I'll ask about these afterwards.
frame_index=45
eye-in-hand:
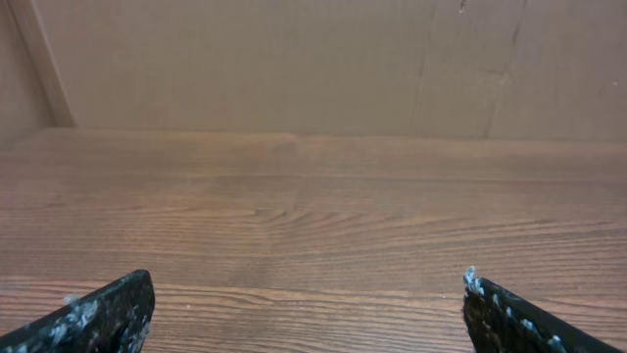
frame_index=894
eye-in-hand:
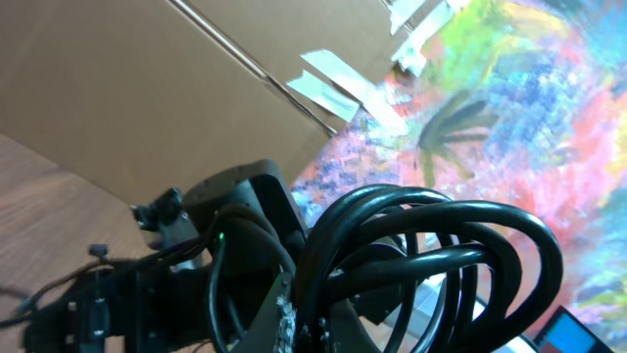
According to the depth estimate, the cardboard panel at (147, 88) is 66.7 centimetres from the camera.
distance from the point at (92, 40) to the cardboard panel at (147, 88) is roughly 12.6 centimetres
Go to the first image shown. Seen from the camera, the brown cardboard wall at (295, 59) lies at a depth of 55.6 centimetres.
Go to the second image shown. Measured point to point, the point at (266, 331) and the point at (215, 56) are 70.3 centimetres apart.
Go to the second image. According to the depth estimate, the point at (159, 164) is 72.7 centimetres from the camera.
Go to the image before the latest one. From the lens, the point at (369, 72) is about 56.1 centimetres away.
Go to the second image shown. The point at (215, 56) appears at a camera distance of 67.1 centimetres.
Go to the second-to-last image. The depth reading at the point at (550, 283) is 30.5 centimetres.
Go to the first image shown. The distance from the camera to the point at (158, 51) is 55.7 centimetres.
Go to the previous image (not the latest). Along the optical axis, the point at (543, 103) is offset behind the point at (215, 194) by 14.3 centimetres.
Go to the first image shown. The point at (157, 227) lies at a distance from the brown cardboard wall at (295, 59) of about 35.6 centimetres.
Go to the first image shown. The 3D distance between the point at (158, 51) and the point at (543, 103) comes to 69.9 centimetres.
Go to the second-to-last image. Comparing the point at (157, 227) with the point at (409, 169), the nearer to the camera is the point at (157, 227).
